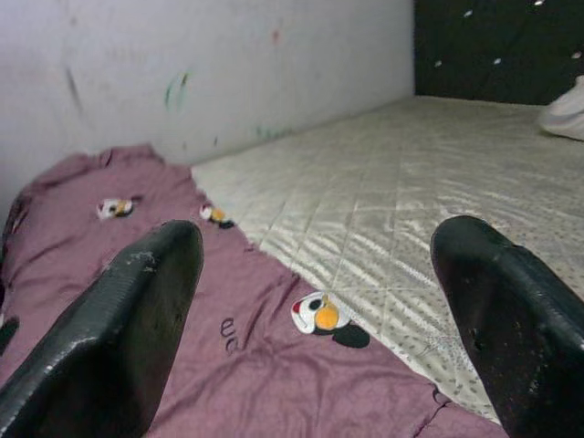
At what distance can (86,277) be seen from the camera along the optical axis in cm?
76.5

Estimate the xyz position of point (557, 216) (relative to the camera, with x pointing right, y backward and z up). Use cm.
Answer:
(52.3, -73.9, 0.3)

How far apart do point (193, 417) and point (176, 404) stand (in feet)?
0.11

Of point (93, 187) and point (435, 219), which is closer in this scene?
point (435, 219)

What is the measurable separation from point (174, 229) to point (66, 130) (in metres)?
1.32

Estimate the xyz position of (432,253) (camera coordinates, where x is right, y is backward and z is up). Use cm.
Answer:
(3.9, -10.4, -1.0)

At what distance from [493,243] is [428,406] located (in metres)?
0.40

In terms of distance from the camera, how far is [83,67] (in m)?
1.15

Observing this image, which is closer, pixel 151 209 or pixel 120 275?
pixel 120 275

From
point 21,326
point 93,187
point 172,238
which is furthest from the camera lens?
point 93,187

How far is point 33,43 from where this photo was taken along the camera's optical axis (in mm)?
1074

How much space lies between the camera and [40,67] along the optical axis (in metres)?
1.10

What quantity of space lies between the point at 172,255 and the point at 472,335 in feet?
0.23

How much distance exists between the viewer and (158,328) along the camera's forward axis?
0.07 m

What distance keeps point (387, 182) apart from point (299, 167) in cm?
31.8

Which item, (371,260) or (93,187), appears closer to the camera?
(371,260)

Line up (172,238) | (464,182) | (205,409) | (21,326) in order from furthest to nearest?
(464,182), (21,326), (205,409), (172,238)

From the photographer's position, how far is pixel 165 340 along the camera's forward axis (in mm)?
78

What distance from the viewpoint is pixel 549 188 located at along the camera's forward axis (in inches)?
33.17

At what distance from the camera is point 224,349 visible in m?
0.54

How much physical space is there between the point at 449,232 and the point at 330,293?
0.57 meters

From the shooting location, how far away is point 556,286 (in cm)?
6.5

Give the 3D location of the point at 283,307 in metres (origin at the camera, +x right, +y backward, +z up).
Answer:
(-0.019, -0.598, -0.144)
